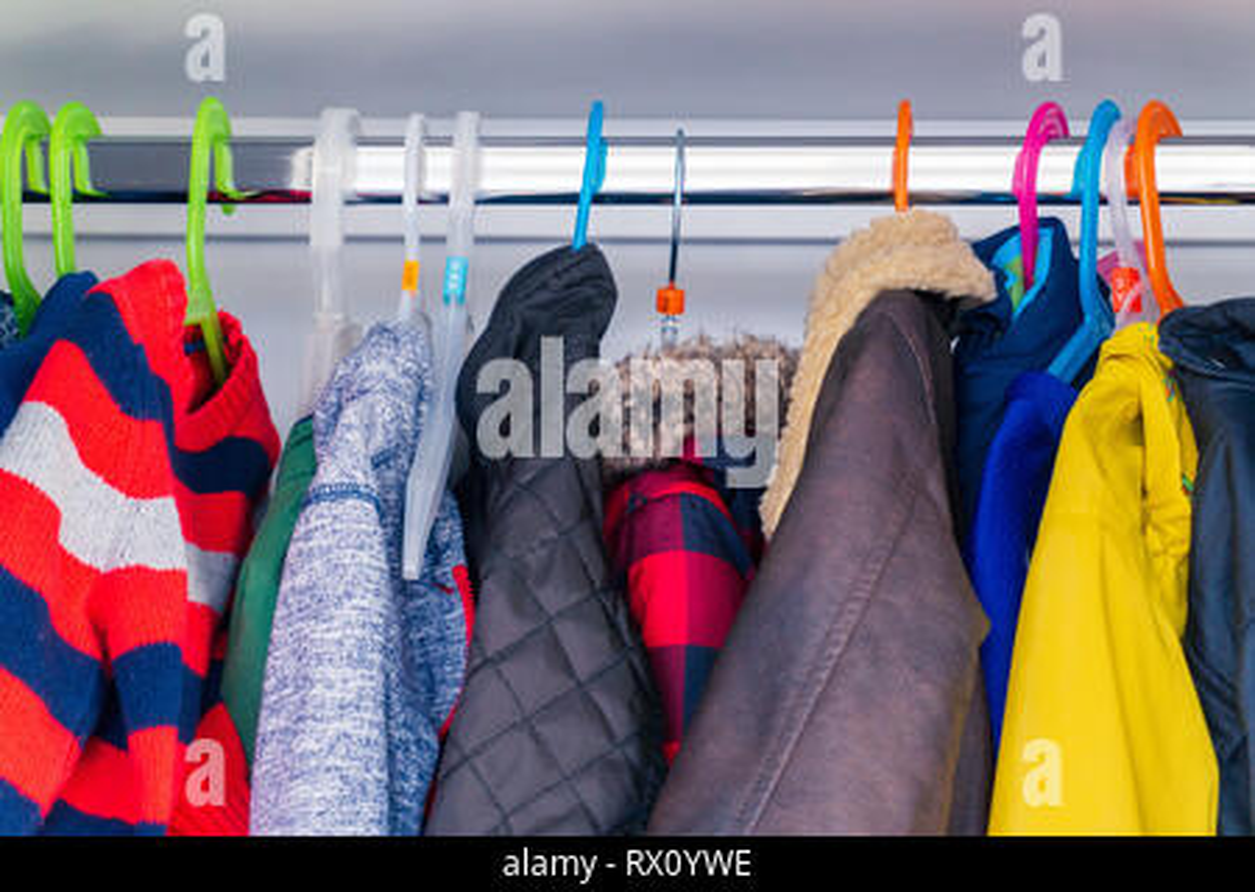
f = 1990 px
### Any idea how far the blue plastic hanger at x=1089, y=249 is from the jacket sleeve at x=327, y=678 in millimetres?
369

